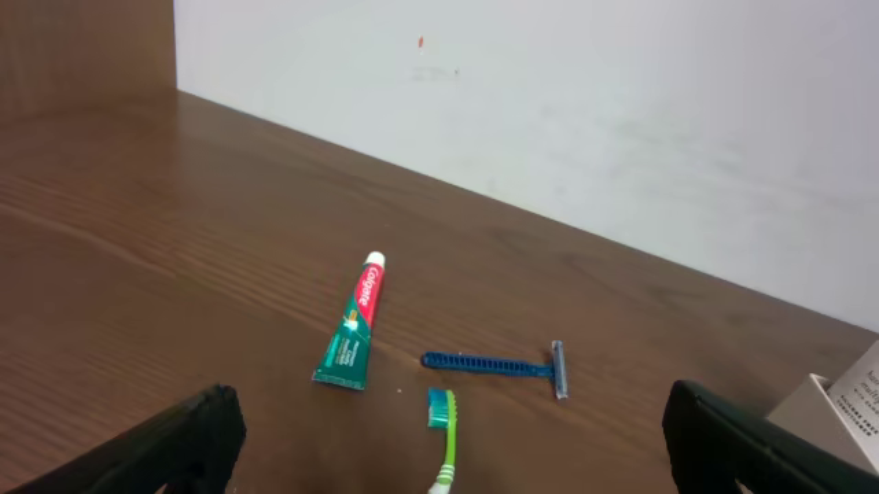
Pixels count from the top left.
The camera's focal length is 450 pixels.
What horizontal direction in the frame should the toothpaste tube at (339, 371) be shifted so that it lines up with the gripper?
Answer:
right
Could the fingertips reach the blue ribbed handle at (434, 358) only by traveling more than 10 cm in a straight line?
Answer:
yes
